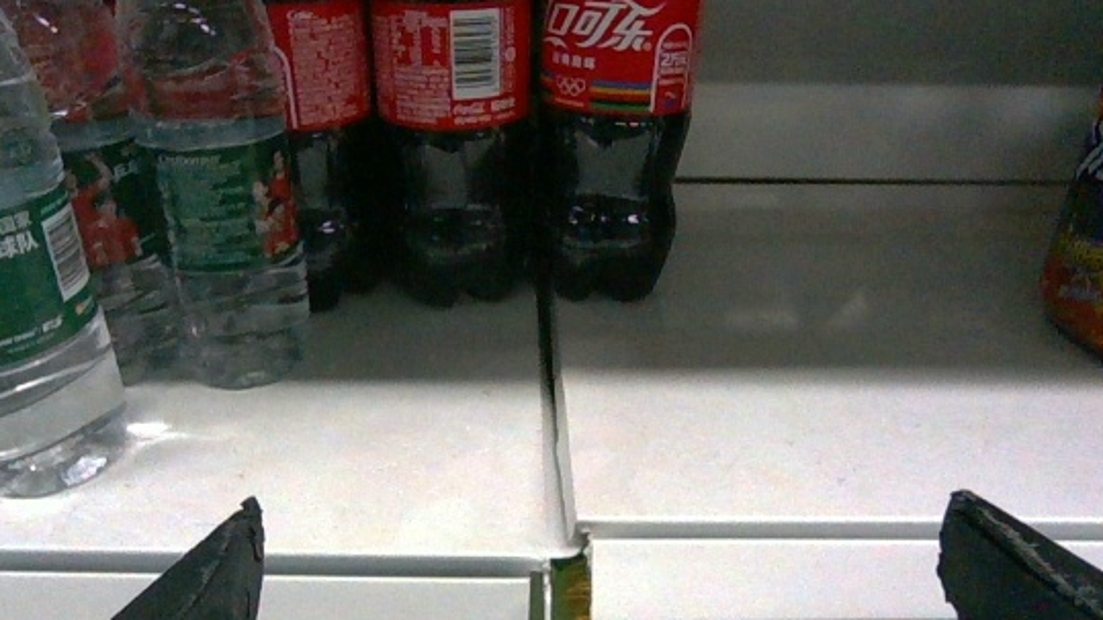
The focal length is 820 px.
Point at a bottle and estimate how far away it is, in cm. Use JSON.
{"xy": [201, 62], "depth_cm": 31.6}
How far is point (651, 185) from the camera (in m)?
0.424
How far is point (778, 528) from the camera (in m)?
0.296
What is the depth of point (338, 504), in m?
0.322
